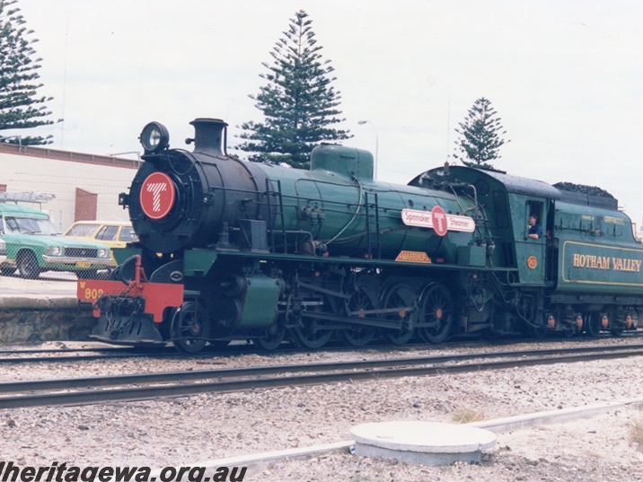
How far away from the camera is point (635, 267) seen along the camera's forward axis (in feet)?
65.4

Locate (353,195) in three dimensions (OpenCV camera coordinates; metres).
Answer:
(0.56, -0.81, 14.36)

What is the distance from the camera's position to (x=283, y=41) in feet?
134

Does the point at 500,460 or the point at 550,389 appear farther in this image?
the point at 550,389

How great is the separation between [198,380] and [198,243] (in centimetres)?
293

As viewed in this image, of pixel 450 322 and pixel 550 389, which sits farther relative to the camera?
pixel 450 322

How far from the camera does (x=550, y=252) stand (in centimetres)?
1755

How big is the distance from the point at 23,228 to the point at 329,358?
39.6 feet

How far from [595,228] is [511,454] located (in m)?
13.0

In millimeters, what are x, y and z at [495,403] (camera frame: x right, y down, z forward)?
(2028, 1898, 9521)

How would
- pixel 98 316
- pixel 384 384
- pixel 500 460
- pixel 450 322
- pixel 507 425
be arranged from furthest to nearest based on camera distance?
pixel 450 322, pixel 98 316, pixel 384 384, pixel 507 425, pixel 500 460

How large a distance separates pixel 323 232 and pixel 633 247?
9856mm

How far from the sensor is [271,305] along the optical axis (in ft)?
40.3

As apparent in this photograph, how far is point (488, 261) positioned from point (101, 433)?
36.2 feet

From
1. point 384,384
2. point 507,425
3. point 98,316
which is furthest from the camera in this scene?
point 98,316

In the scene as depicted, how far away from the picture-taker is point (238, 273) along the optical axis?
12325 millimetres

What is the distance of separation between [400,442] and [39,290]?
1313cm

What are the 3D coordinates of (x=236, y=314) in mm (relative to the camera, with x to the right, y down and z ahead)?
(-1251, 1085, 11964)

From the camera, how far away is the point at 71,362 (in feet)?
35.6

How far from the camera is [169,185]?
12.2 meters

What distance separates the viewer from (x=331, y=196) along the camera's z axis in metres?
14.0

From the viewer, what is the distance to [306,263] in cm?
1349

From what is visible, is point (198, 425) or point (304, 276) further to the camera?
point (304, 276)
